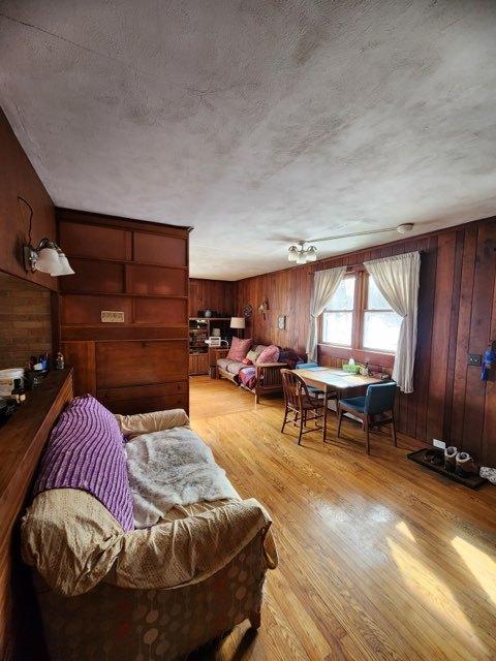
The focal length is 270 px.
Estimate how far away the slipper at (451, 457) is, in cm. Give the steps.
Edges: (451, 446), (449, 471)
Real span across the line of sight: about 24.1 cm
Span in pixels = sqrt((451 - 449)^2 + (471 - 446)^2) = 25 px
Distance from the camera = focal length * real span / span in pixels = 270 * 24.1 / 25 = 260.3 cm
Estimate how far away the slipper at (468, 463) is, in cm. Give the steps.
Edges: (464, 451), (464, 474)
Real span across the line of sight: about 21.6 cm
Span in pixels = 474 - 451 = 23 px
Distance from the camera = focal length * real span / span in pixels = 270 * 21.6 / 23 = 253.6 cm
